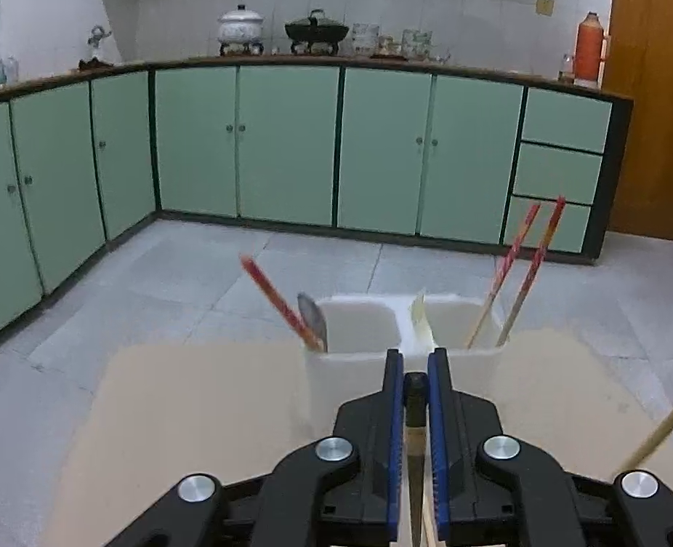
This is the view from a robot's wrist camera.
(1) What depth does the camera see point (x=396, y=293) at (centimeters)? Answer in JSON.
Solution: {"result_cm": 161.2}
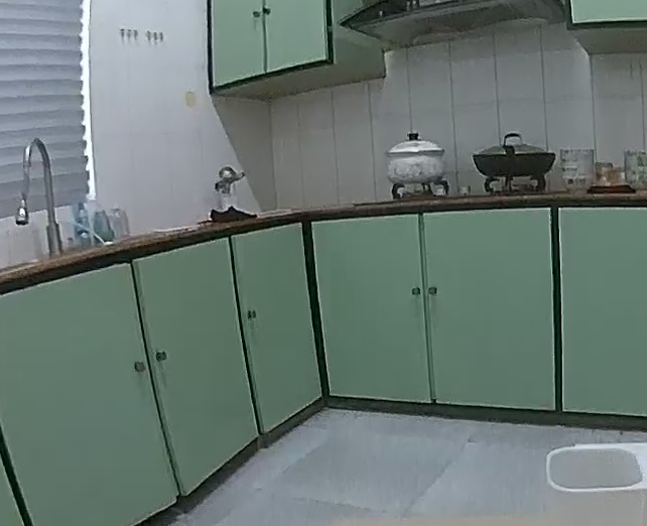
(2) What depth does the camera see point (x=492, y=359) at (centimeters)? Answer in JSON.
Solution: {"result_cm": 206.7}
